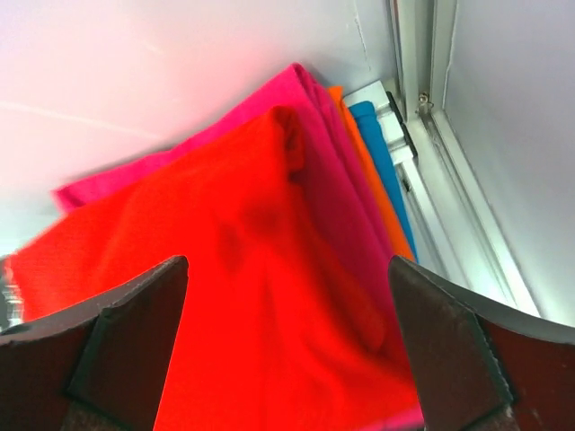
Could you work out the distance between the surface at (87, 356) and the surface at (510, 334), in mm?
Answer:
About 90 mm, straight-line.
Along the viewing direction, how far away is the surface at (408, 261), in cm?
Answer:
13.6 cm, roughly.
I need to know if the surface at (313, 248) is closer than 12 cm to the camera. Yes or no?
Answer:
no
